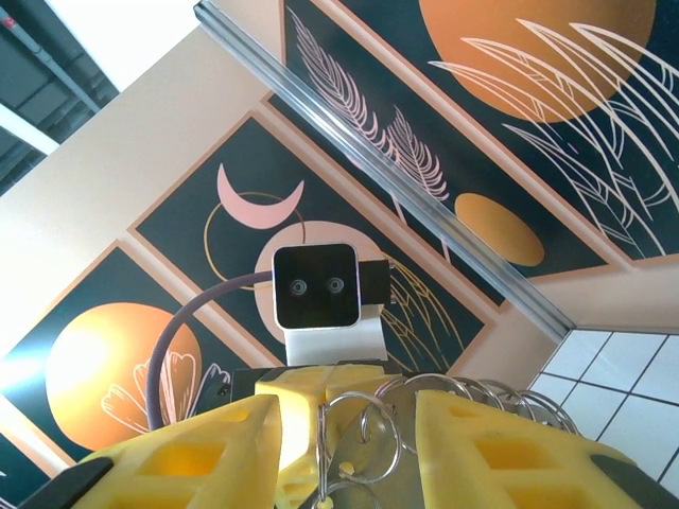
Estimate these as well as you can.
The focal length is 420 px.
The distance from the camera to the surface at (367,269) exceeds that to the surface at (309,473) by 9.9 cm.
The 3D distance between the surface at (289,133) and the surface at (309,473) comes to 77.2 cm.
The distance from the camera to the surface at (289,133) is 81.8 cm.
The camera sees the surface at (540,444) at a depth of 6.7 cm.
